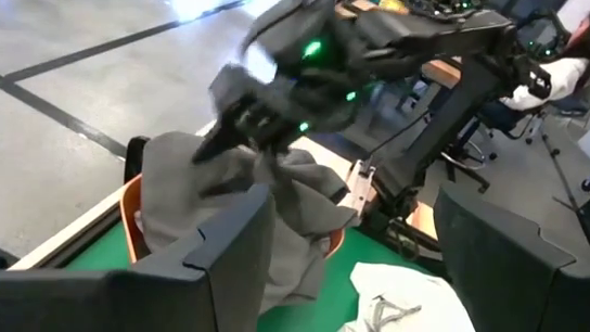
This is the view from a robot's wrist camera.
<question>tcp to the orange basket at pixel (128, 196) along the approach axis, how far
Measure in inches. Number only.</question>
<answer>11.4</answer>
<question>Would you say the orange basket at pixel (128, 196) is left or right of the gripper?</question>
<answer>left</answer>
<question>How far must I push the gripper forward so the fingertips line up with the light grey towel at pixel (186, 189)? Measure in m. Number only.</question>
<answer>0.287</answer>
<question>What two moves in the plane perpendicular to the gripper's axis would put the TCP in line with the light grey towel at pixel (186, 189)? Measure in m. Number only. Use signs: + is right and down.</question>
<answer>-0.178, 0.148</answer>
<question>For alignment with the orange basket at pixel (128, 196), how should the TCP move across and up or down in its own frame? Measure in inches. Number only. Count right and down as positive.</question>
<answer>-9.9, 6.3</answer>
